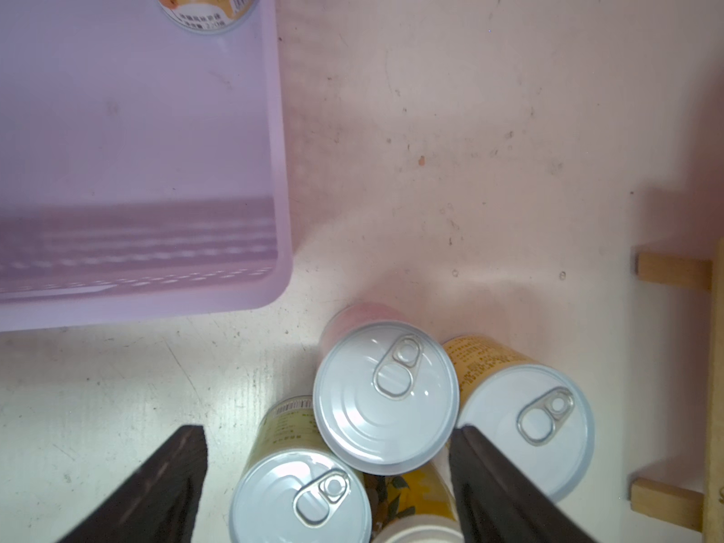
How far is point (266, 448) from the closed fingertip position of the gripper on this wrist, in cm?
9.2

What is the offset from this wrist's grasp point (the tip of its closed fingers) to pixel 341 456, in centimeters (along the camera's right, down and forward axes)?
(-0.3, 4.0, 6.4)

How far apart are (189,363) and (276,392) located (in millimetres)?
64

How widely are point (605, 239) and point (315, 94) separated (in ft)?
0.766

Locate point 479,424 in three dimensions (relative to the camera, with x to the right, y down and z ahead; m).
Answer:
(0.063, 0.077, 0.171)

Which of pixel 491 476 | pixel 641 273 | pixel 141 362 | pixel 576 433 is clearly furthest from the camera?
pixel 641 273

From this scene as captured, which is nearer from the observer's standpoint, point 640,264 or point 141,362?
point 141,362

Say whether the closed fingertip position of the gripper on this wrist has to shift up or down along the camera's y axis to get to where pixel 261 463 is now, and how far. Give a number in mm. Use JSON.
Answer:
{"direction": "down", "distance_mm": 44}

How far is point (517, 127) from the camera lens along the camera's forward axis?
23.0cm

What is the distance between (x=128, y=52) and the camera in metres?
0.191

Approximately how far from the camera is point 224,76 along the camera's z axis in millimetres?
199

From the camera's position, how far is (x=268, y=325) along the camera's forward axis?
0.212 meters

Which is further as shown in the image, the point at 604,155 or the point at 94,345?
the point at 604,155

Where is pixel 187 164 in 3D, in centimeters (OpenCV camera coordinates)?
(-12.0, -6.8, 19.8)

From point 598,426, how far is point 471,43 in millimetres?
280

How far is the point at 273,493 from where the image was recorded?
0.521 feet

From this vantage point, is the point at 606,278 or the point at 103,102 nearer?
the point at 103,102

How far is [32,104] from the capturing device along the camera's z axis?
184 millimetres

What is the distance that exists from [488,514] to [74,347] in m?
0.260

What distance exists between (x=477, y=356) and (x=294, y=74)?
0.212 m

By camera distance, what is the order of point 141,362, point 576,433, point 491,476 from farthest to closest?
point 141,362, point 576,433, point 491,476

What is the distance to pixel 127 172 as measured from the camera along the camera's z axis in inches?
7.62

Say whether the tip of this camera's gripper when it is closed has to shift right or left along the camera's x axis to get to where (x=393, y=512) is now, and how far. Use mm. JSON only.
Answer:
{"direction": "right", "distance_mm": 25}

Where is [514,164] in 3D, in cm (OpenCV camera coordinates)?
(10.9, -7.2, 23.1)

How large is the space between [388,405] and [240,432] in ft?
0.394

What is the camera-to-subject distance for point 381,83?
21.6 cm

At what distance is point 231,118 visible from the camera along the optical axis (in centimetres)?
20.1
